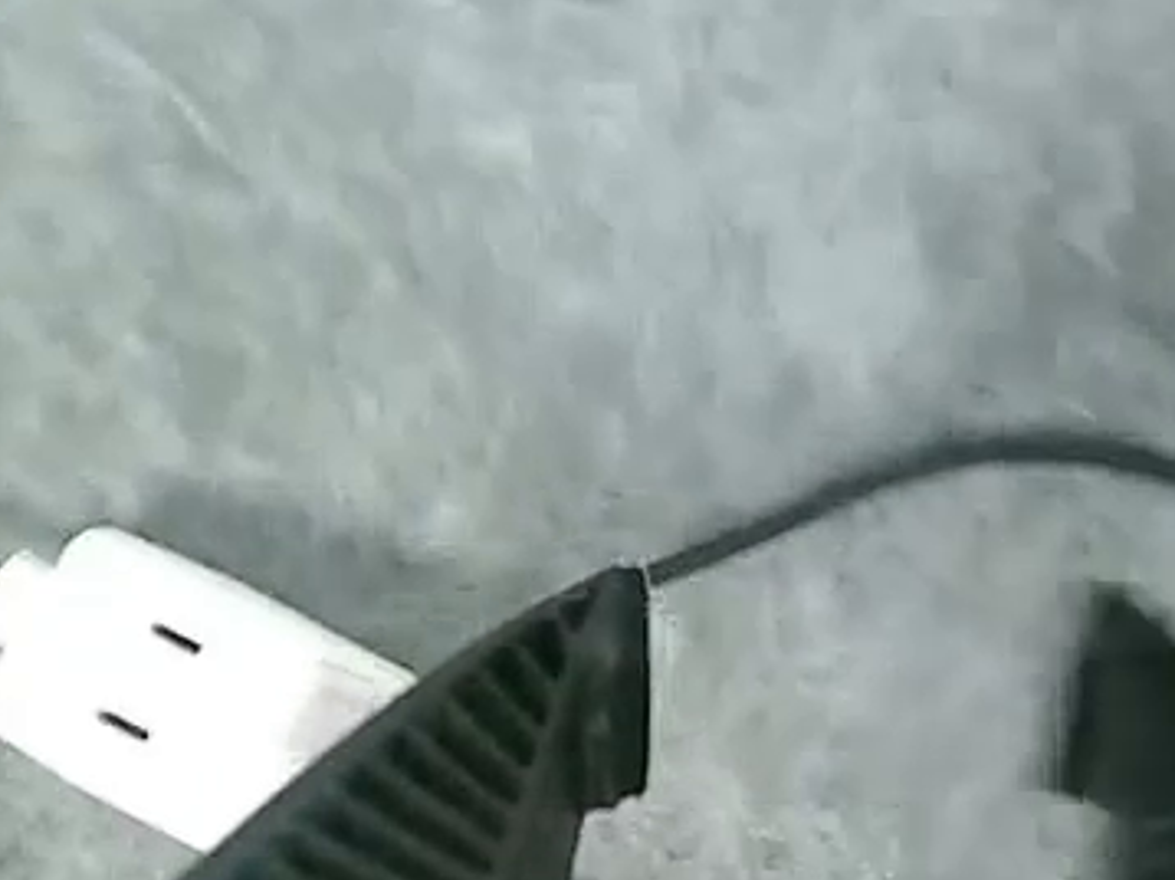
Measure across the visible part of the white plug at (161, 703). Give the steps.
Actual span: about 3.6 cm
Opposite edges: (109, 804), (226, 580)
Span in pixels = sqrt((226 - 109)^2 + (804 - 580)^2) = 253 px
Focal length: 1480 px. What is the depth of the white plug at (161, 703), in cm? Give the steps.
Depth = focal length * actual span / span in pixels = 1480 * 3.6 / 253 = 21.1 cm
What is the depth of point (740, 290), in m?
0.20
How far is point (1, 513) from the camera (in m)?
0.20
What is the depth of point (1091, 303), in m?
0.20
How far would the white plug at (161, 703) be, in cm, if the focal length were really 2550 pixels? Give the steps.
Depth = focal length * actual span / span in pixels = 2550 * 3.6 / 253 = 36.3 cm
